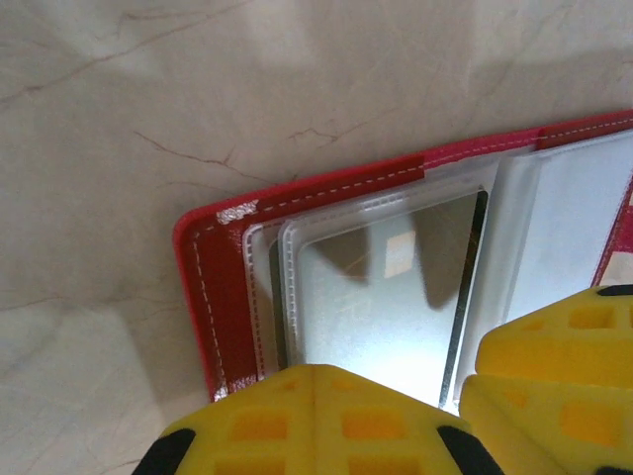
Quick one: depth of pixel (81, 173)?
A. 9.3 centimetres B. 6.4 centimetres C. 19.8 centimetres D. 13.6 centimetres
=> B
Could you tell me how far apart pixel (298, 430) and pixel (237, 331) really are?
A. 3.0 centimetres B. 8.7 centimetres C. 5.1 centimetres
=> A
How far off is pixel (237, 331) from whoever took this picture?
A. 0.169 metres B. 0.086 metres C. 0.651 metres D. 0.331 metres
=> B
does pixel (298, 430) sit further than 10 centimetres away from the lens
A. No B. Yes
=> A
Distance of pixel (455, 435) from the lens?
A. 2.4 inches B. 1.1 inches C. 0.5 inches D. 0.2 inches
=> A
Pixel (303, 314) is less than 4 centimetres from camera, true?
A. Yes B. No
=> B
